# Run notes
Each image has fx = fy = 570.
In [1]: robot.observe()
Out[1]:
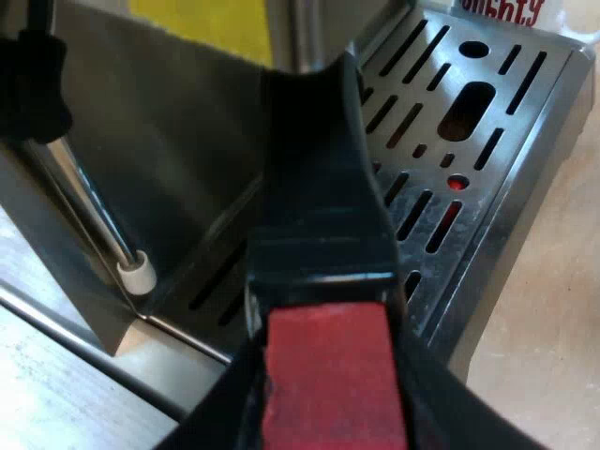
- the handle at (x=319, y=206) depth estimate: 4 inches.
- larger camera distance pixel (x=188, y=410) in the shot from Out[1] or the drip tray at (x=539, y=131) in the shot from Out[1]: The drip tray at (x=539, y=131) in the shot from Out[1].
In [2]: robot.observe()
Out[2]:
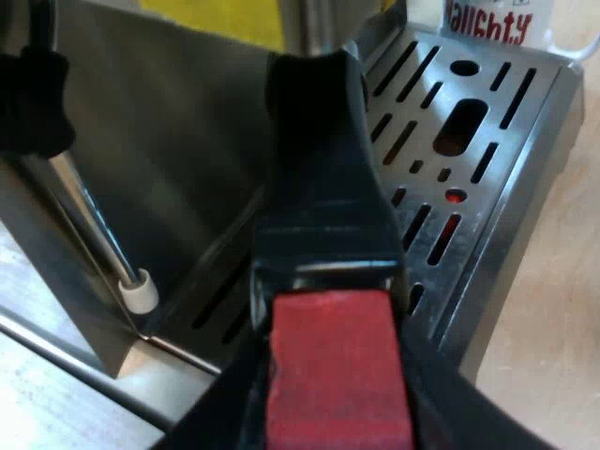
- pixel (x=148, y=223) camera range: 9 inches.
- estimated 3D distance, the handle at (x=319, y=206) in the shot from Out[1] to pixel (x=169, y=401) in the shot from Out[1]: 6 inches.
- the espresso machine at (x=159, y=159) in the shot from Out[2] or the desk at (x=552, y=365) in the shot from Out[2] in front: The espresso machine.
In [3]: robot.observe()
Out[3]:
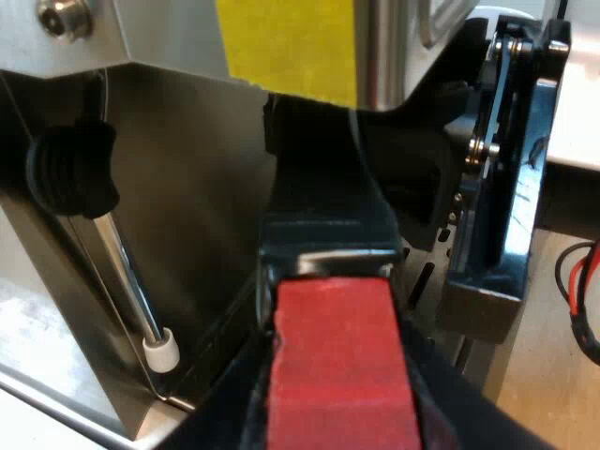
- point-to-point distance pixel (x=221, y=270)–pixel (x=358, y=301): 7 inches.
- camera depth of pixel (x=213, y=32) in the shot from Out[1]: 3 inches.
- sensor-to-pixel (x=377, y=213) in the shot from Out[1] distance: 4 inches.
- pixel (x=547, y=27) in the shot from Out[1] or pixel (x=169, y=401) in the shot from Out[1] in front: Pixel (x=169, y=401) in the shot from Out[1].
